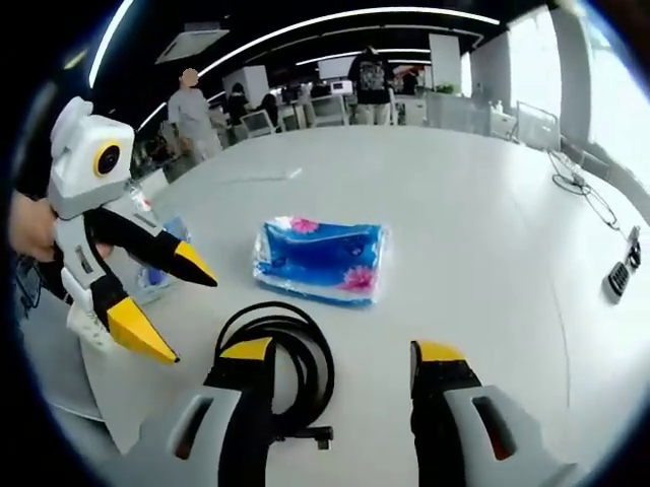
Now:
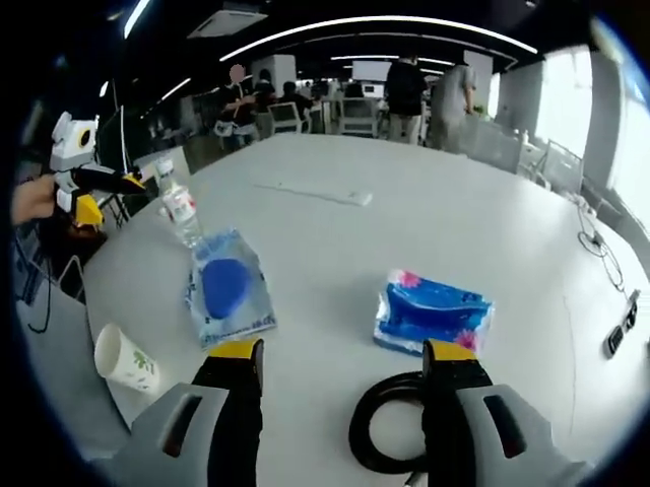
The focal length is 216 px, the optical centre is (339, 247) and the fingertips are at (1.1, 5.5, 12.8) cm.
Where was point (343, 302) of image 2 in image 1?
[242, 255]
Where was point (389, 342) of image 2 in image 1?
[269, 283]
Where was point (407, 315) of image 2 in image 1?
[290, 255]
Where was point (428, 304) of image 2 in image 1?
[305, 238]
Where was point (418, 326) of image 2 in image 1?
[304, 266]
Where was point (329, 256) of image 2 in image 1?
[244, 221]
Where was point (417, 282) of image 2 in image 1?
[314, 227]
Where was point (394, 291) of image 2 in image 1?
[271, 230]
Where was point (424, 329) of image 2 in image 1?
[310, 269]
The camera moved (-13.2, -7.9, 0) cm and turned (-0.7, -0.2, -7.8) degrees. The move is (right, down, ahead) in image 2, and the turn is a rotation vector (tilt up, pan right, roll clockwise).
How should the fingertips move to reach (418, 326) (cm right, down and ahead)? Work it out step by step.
Match in image 1: (304, 266)
Lens distortion: too large to triangulate
Depth by eye: about 22.6 cm
Right of the camera: about 9.3 cm
Down from the camera: about 9.1 cm
From the fingertips = (right, down, depth) - fingertips = (9.3, 9.1, 22.6) - (1.1, 5.5, 12.8) = (8.2, 3.6, 9.8) cm
If I closed now, would that point be between the fingertips? no
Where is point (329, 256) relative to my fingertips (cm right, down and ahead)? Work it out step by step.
Match in image 1: (244, 221)
Lens distortion: too large to triangulate
Depth by eye: about 32.9 cm
Right of the camera = (x - centre x) * depth / focal length = (329 - 339) * 32.9 / 216 = -1.5 cm
Down from the camera = (y - centre y) * depth / focal length = (256 - 247) * 32.9 / 216 = 1.4 cm
From the fingertips = (right, down, depth) - fingertips = (-1.5, 1.4, 32.9) - (1.1, 5.5, 12.8) = (-2.6, -4.1, 20.1) cm
If I closed now, would that point be between the fingertips? no
